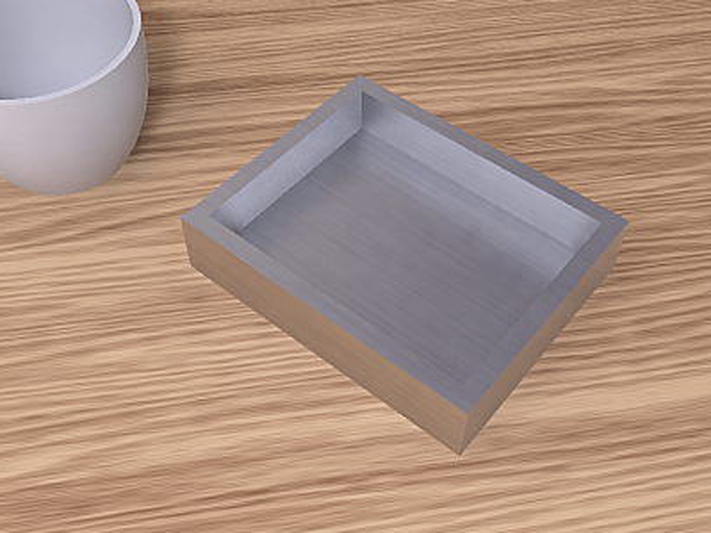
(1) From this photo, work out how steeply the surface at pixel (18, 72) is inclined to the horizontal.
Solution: ~72 degrees.
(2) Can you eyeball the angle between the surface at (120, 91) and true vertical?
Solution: ~2 degrees.
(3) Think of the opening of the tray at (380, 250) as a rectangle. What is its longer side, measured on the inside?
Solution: ~5 inches.
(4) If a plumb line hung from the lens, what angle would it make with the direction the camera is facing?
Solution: ~38 degrees.
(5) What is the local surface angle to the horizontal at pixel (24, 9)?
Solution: ~86 degrees.
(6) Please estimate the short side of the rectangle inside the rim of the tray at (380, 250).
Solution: ~4 inches.
